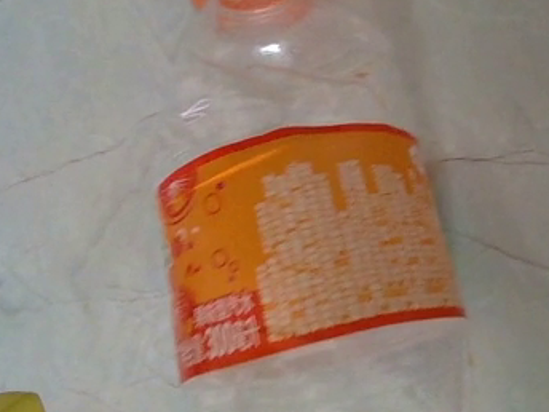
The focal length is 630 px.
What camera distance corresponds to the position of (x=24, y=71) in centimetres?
25.9

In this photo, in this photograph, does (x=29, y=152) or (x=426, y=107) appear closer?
(x=426, y=107)

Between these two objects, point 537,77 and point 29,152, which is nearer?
point 537,77

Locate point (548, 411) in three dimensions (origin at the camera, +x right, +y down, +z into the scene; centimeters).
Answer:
(6.0, 4.5, 13.3)

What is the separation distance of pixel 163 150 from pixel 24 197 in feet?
0.274

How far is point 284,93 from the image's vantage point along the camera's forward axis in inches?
6.91

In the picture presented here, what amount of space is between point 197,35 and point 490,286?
118mm

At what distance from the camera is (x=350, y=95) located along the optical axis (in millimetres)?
162

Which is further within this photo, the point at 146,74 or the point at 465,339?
the point at 146,74

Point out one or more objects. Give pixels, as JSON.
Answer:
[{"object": "bottle", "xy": [313, 297]}]

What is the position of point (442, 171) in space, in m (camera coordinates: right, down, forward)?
(0.040, -0.008, 0.148)

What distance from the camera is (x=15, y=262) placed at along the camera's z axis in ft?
0.866

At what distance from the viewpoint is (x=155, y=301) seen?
0.211 m

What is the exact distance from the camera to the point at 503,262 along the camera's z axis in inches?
5.46

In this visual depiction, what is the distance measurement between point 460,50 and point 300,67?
1.79 inches

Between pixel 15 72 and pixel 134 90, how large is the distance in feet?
0.253

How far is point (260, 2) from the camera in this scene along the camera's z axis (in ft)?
0.516

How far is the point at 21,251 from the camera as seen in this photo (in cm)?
26.1
